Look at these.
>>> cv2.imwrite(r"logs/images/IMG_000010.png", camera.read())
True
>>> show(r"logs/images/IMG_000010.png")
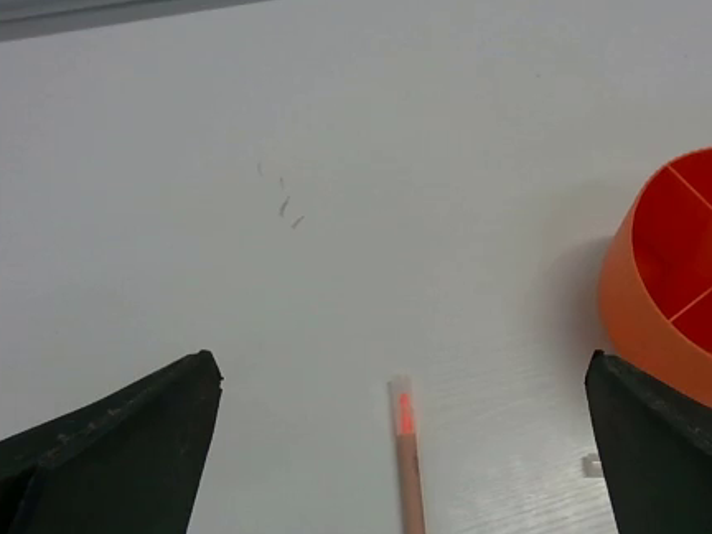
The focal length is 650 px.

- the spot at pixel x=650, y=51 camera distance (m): 0.536
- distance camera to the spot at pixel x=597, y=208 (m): 0.465
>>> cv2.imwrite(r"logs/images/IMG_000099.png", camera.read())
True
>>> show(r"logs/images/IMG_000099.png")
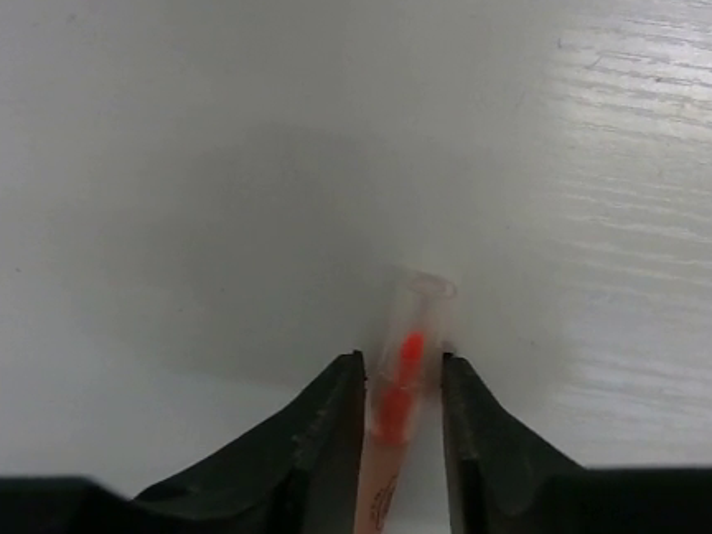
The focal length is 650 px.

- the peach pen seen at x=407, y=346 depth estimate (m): 0.148
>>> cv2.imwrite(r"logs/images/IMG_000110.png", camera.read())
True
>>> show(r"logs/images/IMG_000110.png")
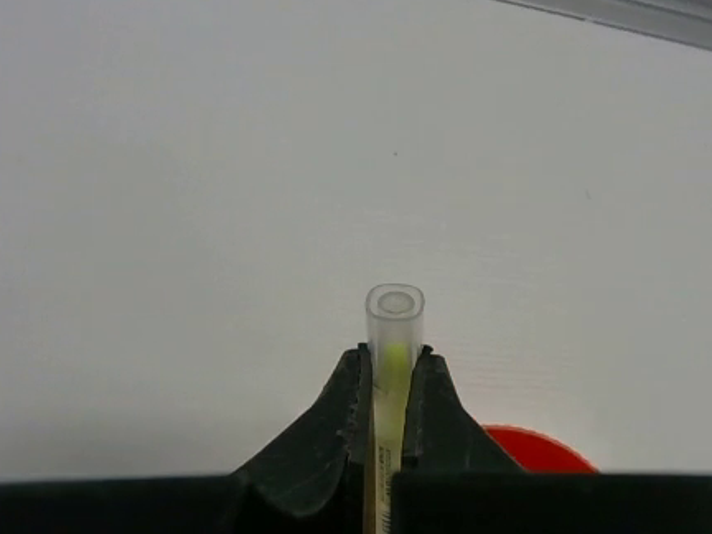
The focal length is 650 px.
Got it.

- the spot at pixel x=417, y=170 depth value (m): 0.413
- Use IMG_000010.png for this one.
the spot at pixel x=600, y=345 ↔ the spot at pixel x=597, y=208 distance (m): 0.110
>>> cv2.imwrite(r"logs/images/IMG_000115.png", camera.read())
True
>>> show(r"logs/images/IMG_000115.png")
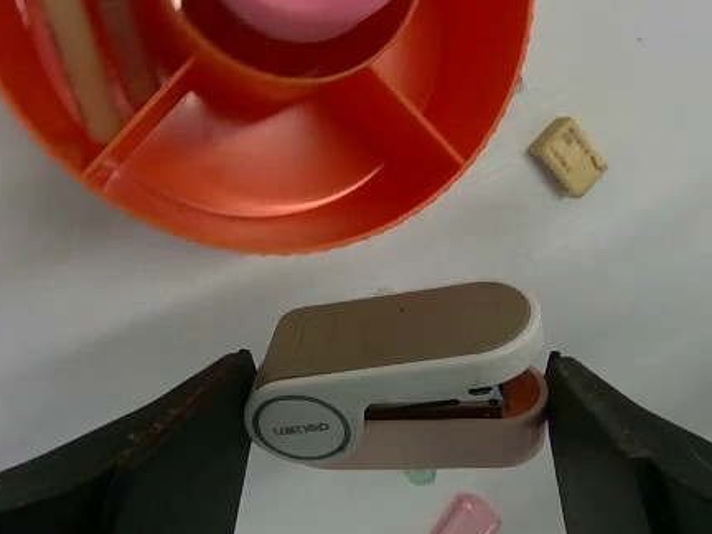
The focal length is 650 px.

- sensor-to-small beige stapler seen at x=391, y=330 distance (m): 0.132
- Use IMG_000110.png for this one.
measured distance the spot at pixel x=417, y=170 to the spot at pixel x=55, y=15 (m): 0.235
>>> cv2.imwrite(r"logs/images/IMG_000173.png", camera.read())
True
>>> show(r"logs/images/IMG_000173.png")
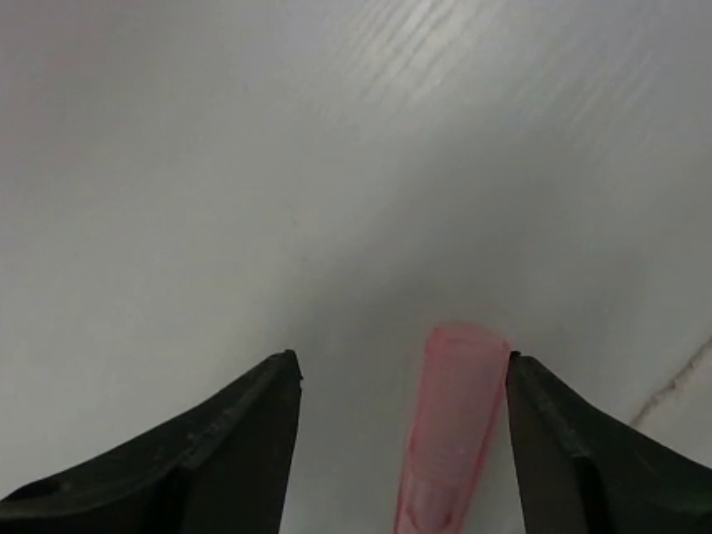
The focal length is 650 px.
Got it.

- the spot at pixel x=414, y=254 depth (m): 0.193
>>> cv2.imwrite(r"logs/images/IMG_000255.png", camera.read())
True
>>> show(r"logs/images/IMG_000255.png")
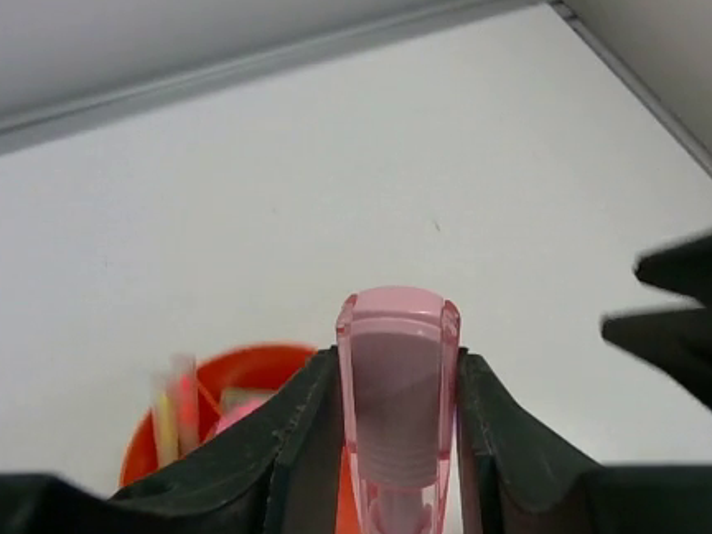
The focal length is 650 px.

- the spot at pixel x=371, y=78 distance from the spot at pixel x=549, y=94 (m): 0.177
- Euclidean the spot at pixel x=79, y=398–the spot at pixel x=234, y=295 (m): 0.124
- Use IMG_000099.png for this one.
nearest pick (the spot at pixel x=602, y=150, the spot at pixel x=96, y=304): spot at pixel x=602, y=150
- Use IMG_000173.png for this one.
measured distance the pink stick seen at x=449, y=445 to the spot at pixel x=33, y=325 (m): 0.136
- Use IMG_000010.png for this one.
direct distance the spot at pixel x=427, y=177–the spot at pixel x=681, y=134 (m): 0.209
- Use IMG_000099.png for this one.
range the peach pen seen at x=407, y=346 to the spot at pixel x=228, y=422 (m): 0.052
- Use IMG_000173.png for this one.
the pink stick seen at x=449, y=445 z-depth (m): 0.197
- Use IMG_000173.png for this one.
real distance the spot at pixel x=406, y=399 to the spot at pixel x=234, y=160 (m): 0.089
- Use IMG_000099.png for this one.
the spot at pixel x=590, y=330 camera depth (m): 0.139
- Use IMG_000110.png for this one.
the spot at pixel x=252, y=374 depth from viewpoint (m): 0.358
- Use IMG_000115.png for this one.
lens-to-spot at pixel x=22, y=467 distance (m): 0.090
